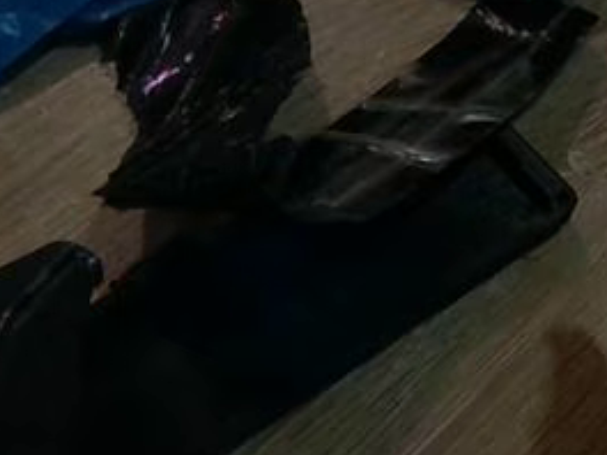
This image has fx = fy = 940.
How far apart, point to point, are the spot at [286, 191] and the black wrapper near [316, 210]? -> Looks like 0.5 cm.
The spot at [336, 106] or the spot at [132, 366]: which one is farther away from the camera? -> The more distant is the spot at [336, 106].
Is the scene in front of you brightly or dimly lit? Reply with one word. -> Dimly
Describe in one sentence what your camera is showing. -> A dim view of a wood-grained surface with crumpled, shiny black plastic, a glossy dark strip and a large dark flat object with a rounded corner, plus something blue in the top left corner.
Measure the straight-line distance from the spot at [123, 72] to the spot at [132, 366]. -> Around 5.1 cm, point to point.
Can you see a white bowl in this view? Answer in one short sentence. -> No, there is no white bowl in view.
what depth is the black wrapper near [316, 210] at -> Maybe 12.6 cm.
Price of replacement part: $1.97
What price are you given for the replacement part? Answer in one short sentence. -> The replacement part costs $1.97.
